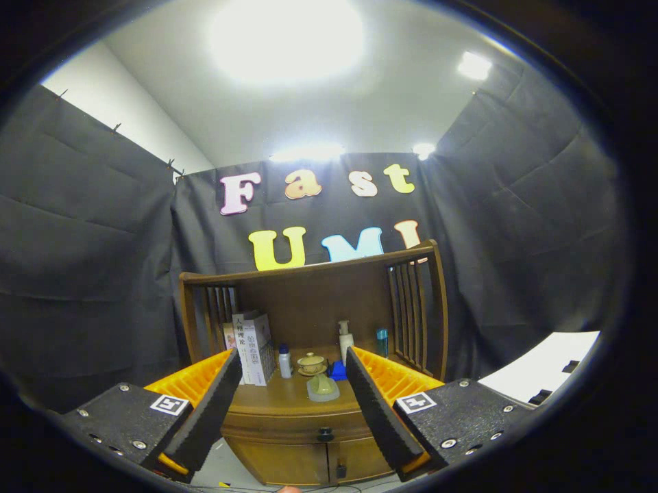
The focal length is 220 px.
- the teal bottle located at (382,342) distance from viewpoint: 62 centimetres.
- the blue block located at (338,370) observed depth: 58 centimetres.
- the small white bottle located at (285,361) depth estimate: 57 centimetres.
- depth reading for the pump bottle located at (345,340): 63 centimetres.
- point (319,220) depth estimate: 141 centimetres.
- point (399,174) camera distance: 162 centimetres.
